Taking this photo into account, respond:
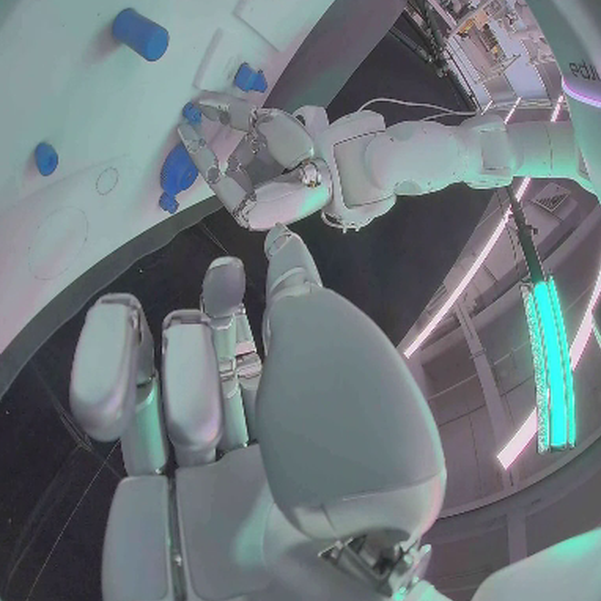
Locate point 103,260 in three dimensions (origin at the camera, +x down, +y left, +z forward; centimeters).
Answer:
(-4.2, 22.8, 17.8)

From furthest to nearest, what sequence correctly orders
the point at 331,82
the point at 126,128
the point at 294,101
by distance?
the point at 331,82
the point at 294,101
the point at 126,128

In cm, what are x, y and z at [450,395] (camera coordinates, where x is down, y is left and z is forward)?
(92.4, -191.2, 219.3)

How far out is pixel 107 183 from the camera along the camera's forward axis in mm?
128

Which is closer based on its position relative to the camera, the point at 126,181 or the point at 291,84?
the point at 126,181

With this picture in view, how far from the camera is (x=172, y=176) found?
19.9 cm

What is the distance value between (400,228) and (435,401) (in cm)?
210.4

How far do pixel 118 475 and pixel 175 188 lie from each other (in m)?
0.664

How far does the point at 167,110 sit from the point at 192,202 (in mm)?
183

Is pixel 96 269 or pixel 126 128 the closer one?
pixel 126 128

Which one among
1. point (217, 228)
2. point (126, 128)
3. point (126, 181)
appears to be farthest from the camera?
point (217, 228)

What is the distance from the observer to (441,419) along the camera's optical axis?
2213mm

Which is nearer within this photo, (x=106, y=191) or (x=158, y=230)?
(x=106, y=191)

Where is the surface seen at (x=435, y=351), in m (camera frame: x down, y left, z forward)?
(0.504, -1.748, 2.409)

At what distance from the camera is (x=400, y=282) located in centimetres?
117.8

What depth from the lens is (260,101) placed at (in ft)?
0.884

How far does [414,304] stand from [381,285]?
0.822 feet

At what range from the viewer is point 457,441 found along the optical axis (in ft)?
6.449

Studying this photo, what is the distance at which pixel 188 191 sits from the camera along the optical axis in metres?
0.277

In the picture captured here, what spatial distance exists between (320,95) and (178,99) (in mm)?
462

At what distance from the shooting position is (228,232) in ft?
2.689

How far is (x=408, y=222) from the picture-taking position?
1.101m

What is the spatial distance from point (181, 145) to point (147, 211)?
0.079m
